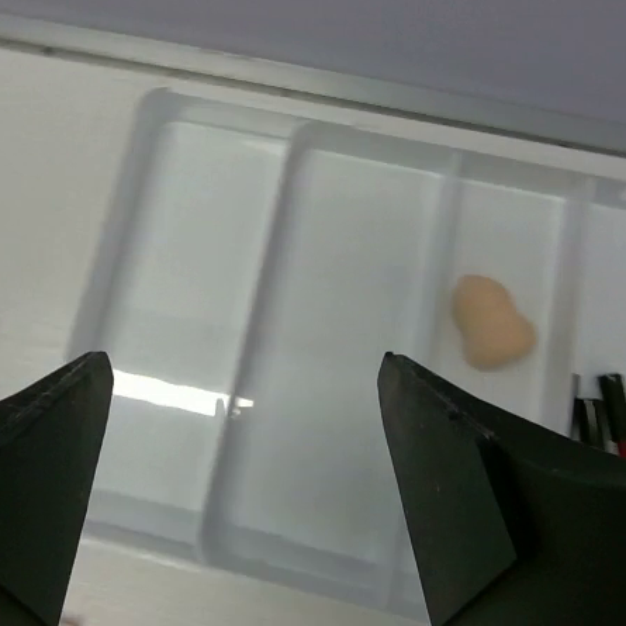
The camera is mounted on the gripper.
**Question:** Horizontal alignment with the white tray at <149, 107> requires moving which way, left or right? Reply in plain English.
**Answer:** Aligning the TCP with the white tray at <149, 107> requires a shift to the left.

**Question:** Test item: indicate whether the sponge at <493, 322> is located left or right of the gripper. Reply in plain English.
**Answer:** To bring the tool in line with the sponge at <493, 322>, nudge it right.

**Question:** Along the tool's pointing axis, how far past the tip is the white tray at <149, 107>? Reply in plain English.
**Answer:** The white tray at <149, 107> lies ahead of the gripper tips, along the gripper axis, by 23.9 cm.

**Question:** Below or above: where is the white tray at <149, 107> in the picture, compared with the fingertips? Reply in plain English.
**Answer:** The white tray at <149, 107> appears above the fingertips in the picture.

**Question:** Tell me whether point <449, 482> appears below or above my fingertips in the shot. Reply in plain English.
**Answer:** In the shot, point <449, 482> is below the fingertips.

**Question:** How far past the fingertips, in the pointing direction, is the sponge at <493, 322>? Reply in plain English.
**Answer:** Ignoring sideways offset, the sponge at <493, 322> is ahead of the fingertips along the tool axis by 10.7 cm.

